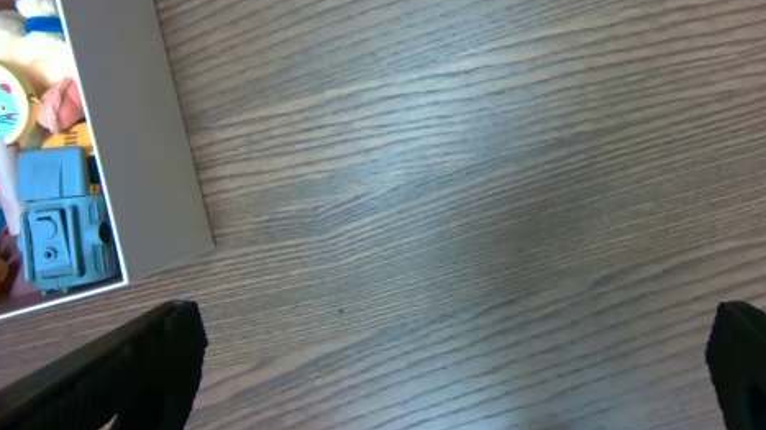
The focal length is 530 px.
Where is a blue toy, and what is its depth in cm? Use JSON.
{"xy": [64, 238], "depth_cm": 29.2}
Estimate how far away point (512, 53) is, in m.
0.352
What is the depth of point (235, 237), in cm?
36.1
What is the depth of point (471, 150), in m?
0.353
